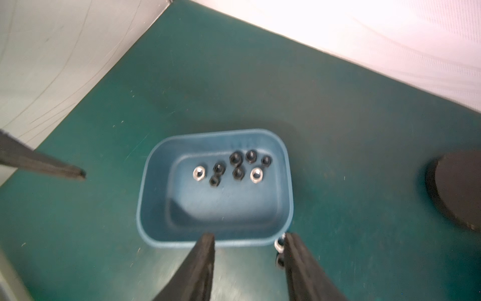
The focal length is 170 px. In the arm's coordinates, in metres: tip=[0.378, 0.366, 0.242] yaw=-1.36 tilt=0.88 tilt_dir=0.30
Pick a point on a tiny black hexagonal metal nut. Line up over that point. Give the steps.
Tiny black hexagonal metal nut: pixel (219, 167)
Spot straight below the gripper: (257, 232)
Error right in the picture: about -0.075 m
Error up in the picture: about 0.111 m
Picture right, in the arm's axes = (cos(yaw), sin(yaw)) = (cos(-1.36), sin(-1.36)) = (0.209, -0.978)
Picture up, in the arm's axes = (-sin(yaw), cos(yaw)) = (0.978, 0.209)
Move = error right * picture right + error up * picture up = -0.075 * (0.209, -0.978) + 0.111 * (0.978, 0.209) = (0.093, 0.097) m
New position = tip + move = (0.378, 0.366) + (0.093, 0.097) = (0.471, 0.463) m
Length of the move = sqrt(0.093^2 + 0.097^2) = 0.134 m
Lined up already (within 0.02 m)? 0.134 >= 0.02, so no
